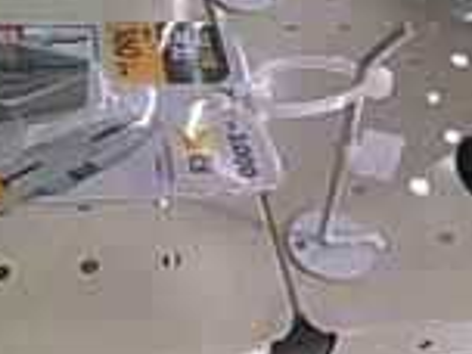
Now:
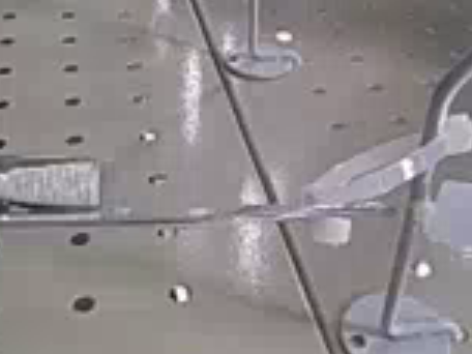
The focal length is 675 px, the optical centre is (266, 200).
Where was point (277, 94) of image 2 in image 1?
[254, 29]
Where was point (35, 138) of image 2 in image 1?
hidden
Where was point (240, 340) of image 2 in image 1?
[207, 239]
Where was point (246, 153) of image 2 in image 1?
hidden
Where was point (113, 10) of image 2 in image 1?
out of view
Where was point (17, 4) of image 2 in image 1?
out of view
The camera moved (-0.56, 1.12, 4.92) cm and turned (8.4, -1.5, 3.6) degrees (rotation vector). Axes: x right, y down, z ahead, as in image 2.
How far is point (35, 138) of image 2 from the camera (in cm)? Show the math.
Match in image 1: hidden, so can't triangulate
Estimated depth ≈ 26.4 cm
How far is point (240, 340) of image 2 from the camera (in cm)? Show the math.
Match in image 1: (207, 239)
Lens distortion: small
Without the rotation = (207, 239) rotated by (-8.4, 1.5, -3.6) degrees = (230, 343)
Disparity in x = 230 − 240 = -10 px
Pixels from centre = 230 − 266 = -36 px
Depth = (focal length × move right − pixels from centre × move ahead) ÷ disparity = (675 × (-0.56) − (-36) × 4.92) ÷ (-10) = (-378 − (-177.12)) ÷ (-10) = -200.88 ÷ (-10) = 20.1 cm
